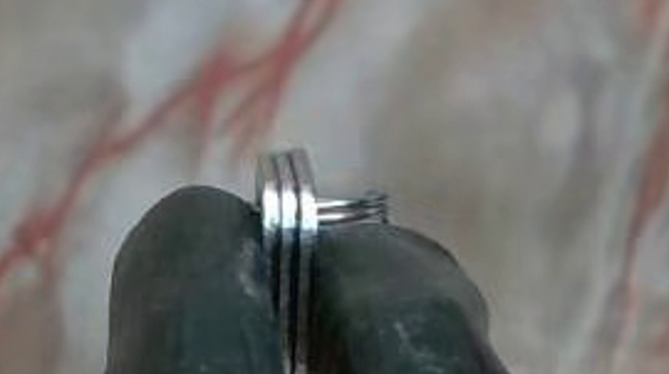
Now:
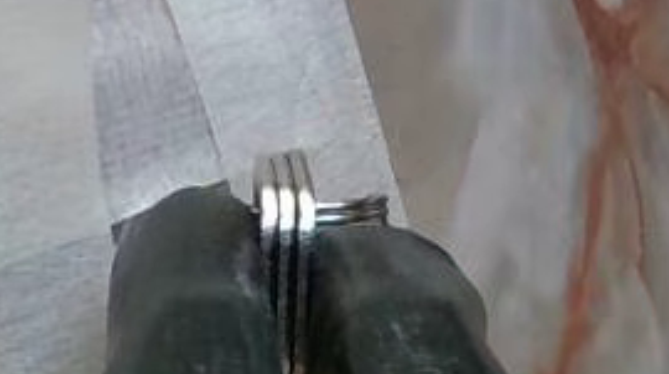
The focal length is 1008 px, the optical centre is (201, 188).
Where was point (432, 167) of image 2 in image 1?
out of view
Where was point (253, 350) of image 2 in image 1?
on the gripper
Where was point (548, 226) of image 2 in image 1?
out of view
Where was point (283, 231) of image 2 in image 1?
moved
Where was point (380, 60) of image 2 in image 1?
out of view
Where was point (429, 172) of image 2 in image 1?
out of view
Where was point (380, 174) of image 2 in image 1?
out of view
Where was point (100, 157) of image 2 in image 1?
out of view
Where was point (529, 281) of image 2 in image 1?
out of view
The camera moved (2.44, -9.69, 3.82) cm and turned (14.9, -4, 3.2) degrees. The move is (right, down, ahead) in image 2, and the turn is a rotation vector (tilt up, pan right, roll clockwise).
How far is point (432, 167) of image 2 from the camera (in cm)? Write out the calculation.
In image 1: out of view, so can't triangulate
Estimated depth ≈ 17.2 cm
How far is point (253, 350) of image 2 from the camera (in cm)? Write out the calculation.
In image 1: it moves with the camera, so can't triangulate
Estimated depth ≈ 7.3 cm
